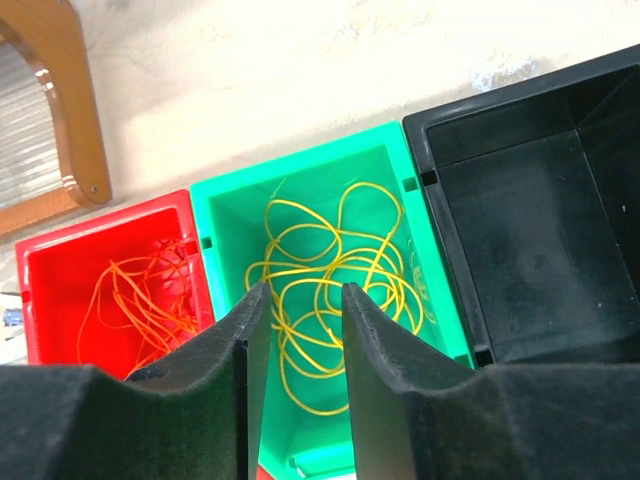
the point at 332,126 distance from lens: 12.4 inches
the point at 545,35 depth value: 11.6 inches
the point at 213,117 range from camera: 13.2 inches
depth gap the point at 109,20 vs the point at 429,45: 2.3 inches
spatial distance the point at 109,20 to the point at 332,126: 8.8 inches
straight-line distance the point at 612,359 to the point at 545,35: 8.4 inches
